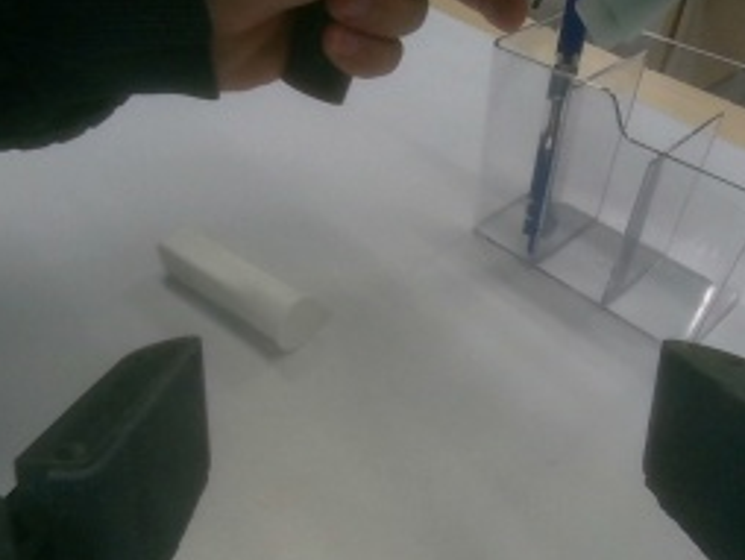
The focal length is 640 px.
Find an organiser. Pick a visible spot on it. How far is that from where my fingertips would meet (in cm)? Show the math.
Where the fingertips would meet: at (419, 369), depth ≈ 11.2 cm
Organiser: at (690, 133), depth ≈ 25.9 cm
Ahead = object depth − fingertip depth = 25.9 − 11.2 = 14.7 cm
Right of the fingertips ≈ 12.3 cm
Down from the fingertips ≈ -8.8 cm
Straight-line distance = √(ahead² + right² + down²) = √(14.7² + 12.3² + (-8.8)²) = 21.1 cm
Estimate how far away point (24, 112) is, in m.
0.195
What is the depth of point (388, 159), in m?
0.398
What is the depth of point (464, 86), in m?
0.465
